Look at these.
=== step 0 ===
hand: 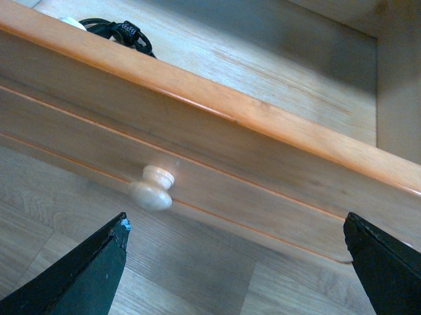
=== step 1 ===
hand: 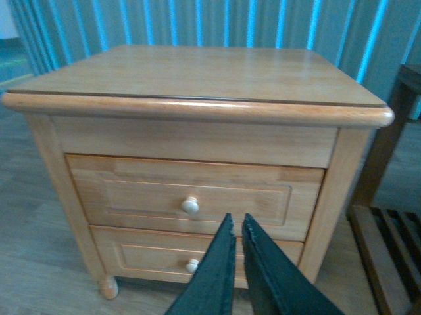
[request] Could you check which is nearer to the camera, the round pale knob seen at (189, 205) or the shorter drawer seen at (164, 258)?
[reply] That's the round pale knob.
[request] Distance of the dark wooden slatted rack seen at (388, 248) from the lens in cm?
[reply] It's about 69.4 cm away.
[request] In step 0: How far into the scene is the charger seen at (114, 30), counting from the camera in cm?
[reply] The depth is 21.3 cm.
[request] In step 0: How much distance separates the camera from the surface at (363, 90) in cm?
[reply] That's 27.0 cm.
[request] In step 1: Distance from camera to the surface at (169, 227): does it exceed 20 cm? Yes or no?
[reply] yes
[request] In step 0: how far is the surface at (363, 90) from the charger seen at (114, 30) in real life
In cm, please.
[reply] My estimate is 24.7 cm.
